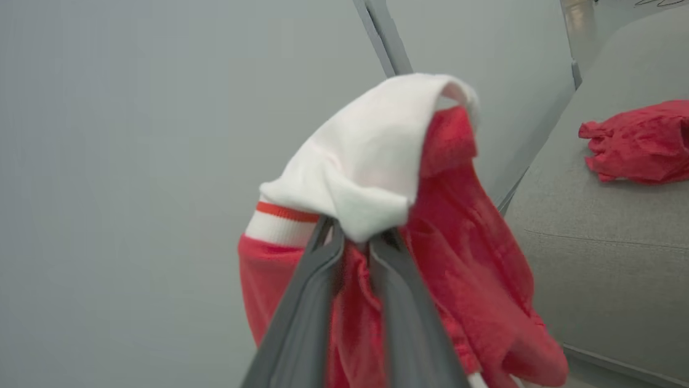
Input: What distance is pixel <667, 333> from the camera at?
(1) 22.5 inches
(2) 13.5 inches
Output: (2) 13.5 inches
Input: distance from camera to pixel <204, 278>?
(1) 35.6 inches
(2) 17.8 inches
(3) 71.4 inches
Output: (2) 17.8 inches
Input: Let me know the depth of pixel <194, 101>.
(1) 33.8 inches
(2) 8.4 inches
(3) 67.9 inches
(4) 16.9 inches
Output: (4) 16.9 inches
Input: Let me know whether pixel <119, 241> is farther from the camera than 7.5 inches.
(1) No
(2) Yes
Output: (2) Yes
Input: Estimate the camera's range to pixel <223, 55>.
(1) 8.8 inches
(2) 17.6 inches
Output: (2) 17.6 inches
